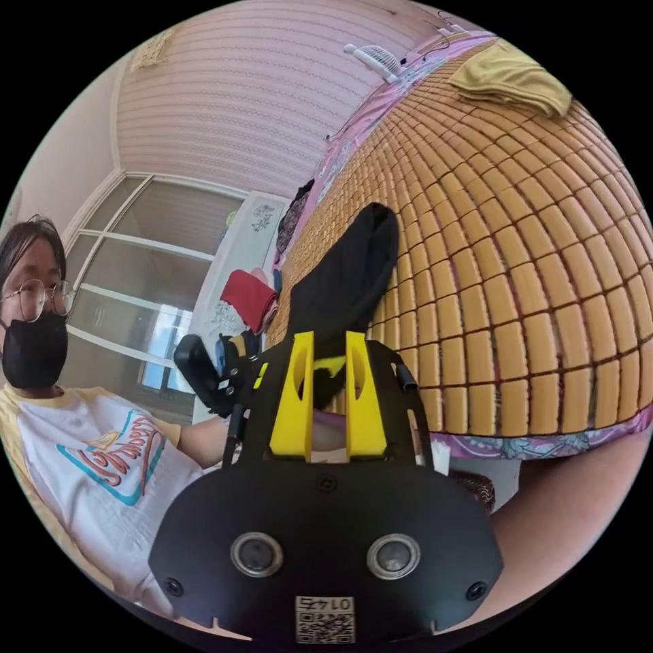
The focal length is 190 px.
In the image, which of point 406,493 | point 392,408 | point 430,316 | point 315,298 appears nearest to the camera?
point 406,493

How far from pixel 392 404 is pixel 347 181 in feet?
2.218

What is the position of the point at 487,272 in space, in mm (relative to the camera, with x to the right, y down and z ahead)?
(136, -50, 123)

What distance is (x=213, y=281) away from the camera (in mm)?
1356

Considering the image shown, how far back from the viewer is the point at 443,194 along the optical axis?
17.0 cm

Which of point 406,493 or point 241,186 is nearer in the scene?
point 406,493

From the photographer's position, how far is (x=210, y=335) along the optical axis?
1240 mm

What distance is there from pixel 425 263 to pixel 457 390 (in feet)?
0.444

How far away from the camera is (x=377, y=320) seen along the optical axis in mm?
244

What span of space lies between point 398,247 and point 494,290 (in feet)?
0.476

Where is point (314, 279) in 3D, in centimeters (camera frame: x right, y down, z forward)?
(-3.2, -12.8, 45.9)

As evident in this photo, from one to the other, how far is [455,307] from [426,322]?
0.033 meters

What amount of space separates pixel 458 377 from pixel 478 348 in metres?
0.029

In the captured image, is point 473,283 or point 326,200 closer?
point 473,283

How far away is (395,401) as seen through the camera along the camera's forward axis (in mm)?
73

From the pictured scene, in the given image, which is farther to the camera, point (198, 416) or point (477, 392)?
point (198, 416)

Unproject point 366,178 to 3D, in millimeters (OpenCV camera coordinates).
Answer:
(98, -386, 385)

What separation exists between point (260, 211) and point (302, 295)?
5.674ft

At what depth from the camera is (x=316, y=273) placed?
0.458 m

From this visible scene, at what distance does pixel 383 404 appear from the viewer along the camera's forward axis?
72mm

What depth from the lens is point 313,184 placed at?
1.170 m

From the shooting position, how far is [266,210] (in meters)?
1.677

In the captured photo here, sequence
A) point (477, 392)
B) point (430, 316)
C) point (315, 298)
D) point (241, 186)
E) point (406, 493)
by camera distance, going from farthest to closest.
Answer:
point (241, 186) > point (315, 298) > point (430, 316) > point (477, 392) > point (406, 493)
